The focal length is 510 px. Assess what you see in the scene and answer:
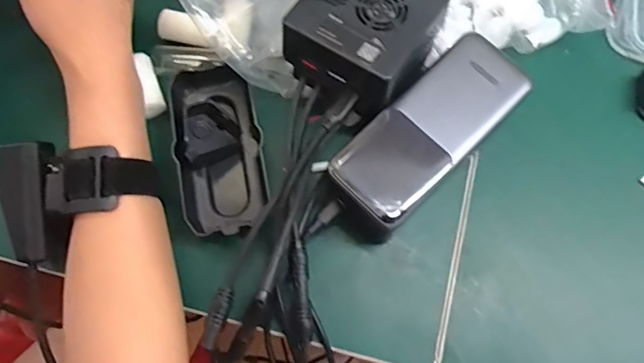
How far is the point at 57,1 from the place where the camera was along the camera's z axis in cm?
28.0

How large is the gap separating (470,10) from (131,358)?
0.31 meters

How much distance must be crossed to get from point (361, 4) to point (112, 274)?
0.667 feet

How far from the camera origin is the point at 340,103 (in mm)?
297

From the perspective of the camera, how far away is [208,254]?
325 millimetres

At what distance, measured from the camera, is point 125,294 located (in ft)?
0.89

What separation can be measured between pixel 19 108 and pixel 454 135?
0.29 metres

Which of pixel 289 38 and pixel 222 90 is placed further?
pixel 222 90

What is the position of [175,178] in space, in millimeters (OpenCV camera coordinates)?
(-89, -2, 313)

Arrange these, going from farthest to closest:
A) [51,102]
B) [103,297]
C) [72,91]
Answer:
[51,102] → [72,91] → [103,297]

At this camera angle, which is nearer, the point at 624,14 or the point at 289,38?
the point at 289,38

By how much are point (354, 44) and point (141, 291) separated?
0.582ft

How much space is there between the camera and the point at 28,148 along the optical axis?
11.53 inches

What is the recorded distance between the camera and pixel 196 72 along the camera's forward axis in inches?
13.32

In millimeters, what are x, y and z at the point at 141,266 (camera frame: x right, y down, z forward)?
(-97, 46, 275)

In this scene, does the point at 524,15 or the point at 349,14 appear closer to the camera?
the point at 349,14

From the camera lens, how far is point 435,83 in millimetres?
305

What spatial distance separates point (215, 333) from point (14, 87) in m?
0.23

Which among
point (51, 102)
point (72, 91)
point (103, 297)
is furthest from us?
point (51, 102)

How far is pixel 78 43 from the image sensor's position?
0.29m

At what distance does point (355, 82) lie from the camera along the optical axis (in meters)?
0.30

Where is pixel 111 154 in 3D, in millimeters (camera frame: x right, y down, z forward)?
(-113, -14, 276)

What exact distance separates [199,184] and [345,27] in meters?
0.13
